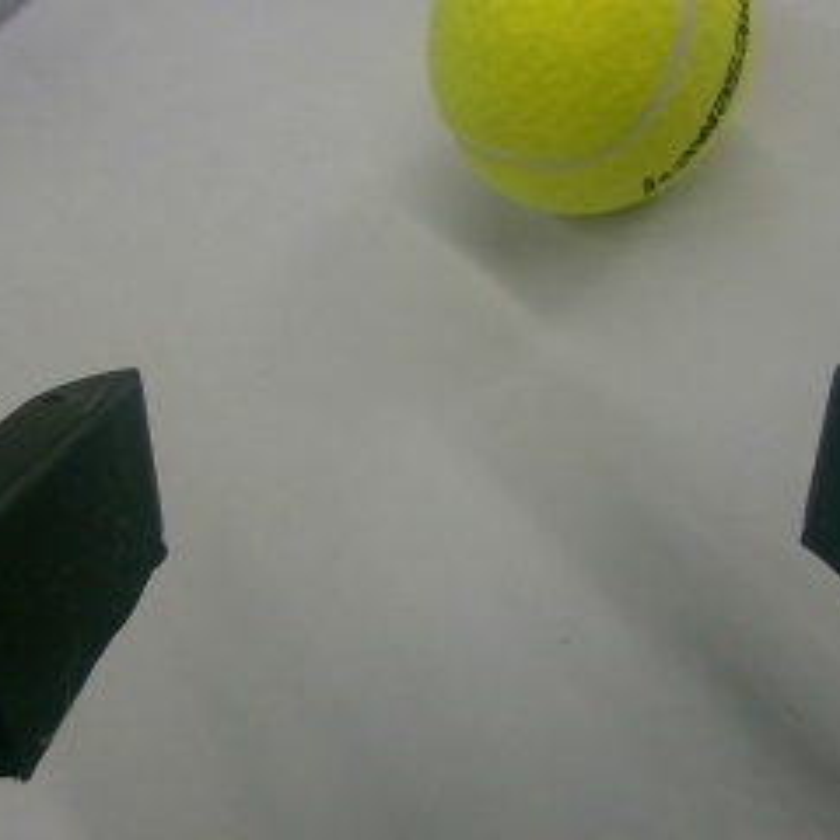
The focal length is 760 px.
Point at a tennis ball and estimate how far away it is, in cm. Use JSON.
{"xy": [586, 85], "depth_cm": 13.5}
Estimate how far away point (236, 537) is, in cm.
17.5
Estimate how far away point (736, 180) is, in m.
0.177
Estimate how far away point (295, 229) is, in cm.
20.8
